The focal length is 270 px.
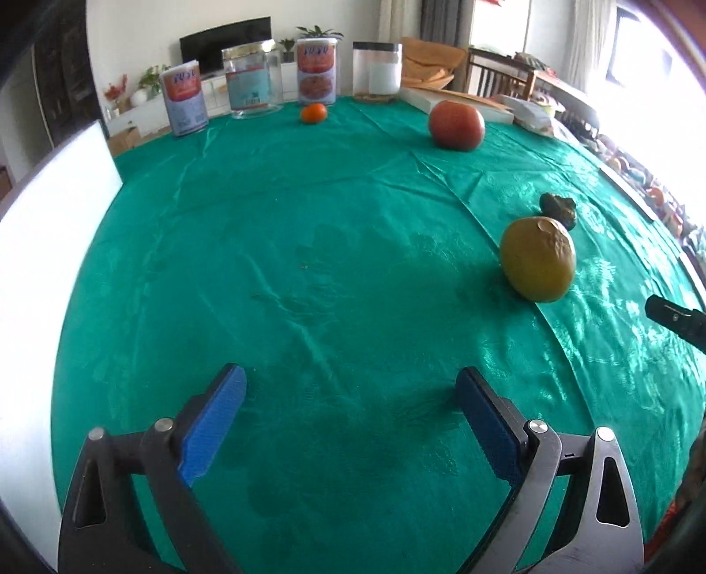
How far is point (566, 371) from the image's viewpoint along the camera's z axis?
0.376 ft

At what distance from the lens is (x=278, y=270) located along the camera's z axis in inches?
6.03

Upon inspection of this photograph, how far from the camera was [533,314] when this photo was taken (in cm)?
13.8

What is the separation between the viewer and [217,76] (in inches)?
59.56

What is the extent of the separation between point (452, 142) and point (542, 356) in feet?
0.80

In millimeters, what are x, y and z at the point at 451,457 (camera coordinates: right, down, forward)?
(43, 70, 95)

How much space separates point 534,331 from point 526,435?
0.09 meters

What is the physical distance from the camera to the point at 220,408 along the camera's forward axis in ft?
0.28

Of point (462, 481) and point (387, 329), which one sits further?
point (387, 329)

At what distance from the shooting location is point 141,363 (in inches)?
4.46

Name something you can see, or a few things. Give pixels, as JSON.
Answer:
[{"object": "dark television", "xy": [225, 44]}]

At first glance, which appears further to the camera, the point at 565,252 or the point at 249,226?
the point at 249,226

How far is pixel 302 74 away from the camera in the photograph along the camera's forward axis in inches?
12.36

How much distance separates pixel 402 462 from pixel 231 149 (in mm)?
329

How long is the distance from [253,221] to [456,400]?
16.8 cm

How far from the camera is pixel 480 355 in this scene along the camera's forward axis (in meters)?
0.12

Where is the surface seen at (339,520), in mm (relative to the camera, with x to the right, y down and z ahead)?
(-4, 90, 79)

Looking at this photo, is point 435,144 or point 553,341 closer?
point 553,341
